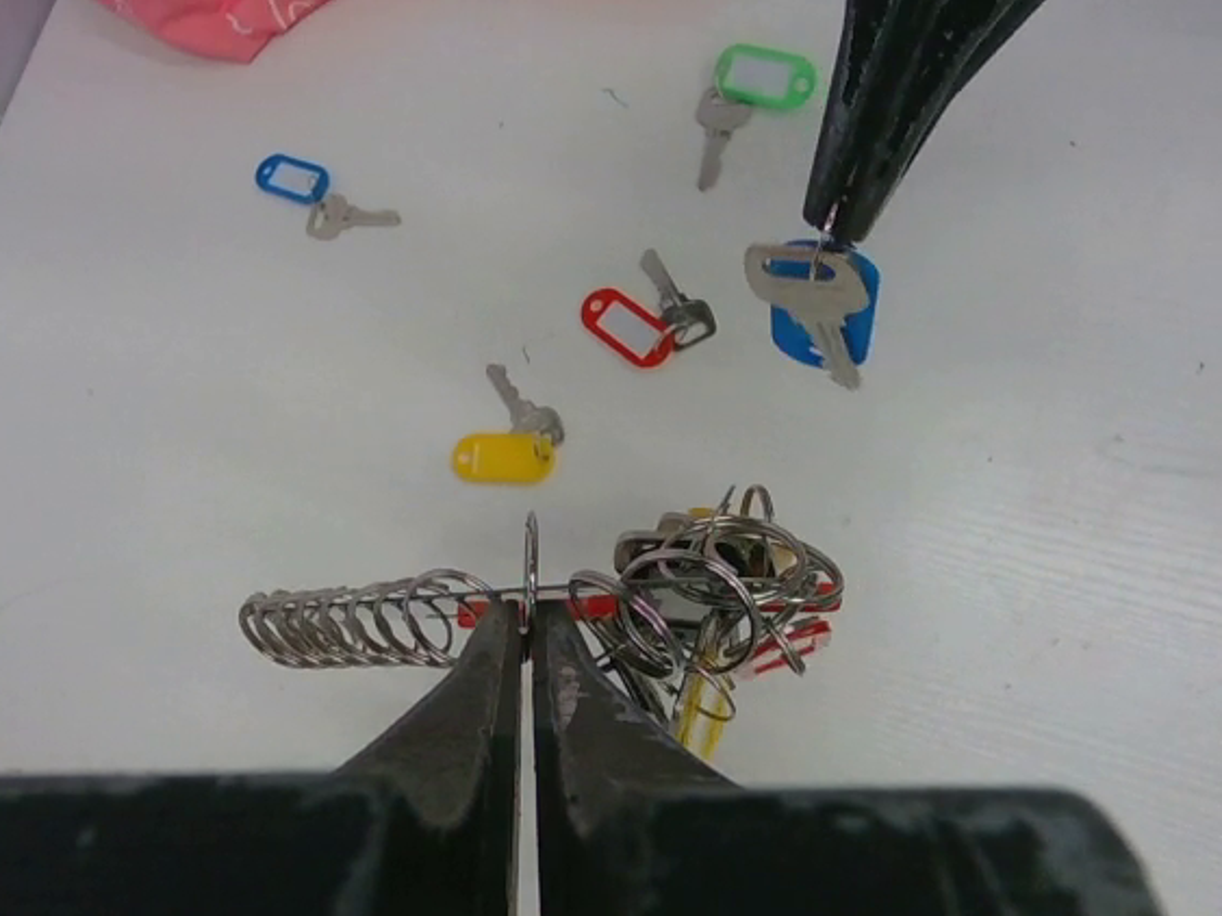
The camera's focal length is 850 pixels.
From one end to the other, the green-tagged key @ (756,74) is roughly 46 millimeters.
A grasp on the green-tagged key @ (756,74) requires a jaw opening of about 24 millimeters.
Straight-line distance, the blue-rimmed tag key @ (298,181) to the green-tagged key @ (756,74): 237 millimeters.
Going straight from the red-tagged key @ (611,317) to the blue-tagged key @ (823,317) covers 213 millimeters.
